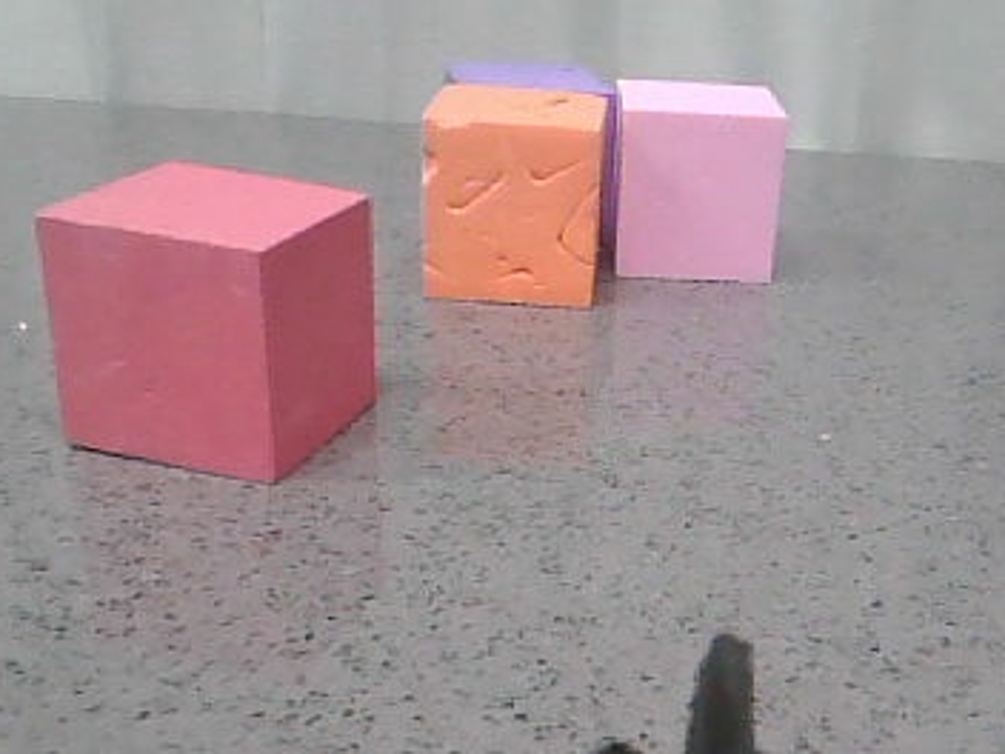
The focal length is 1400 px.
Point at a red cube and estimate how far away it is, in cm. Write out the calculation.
Location: (209, 292)
Opposite edges: (53, 327), (372, 315)
Apparent size = sqrt((372 - 53)^2 + (327 - 315)^2) = 319 px
Physical size: about 7.9 cm
Distance from the camera = focal length * physical size / apparent size = 1400 * 7.9 / 319 = 34.7 cm
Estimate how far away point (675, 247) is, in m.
0.526
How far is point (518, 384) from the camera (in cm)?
42.7
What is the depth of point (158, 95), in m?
0.743
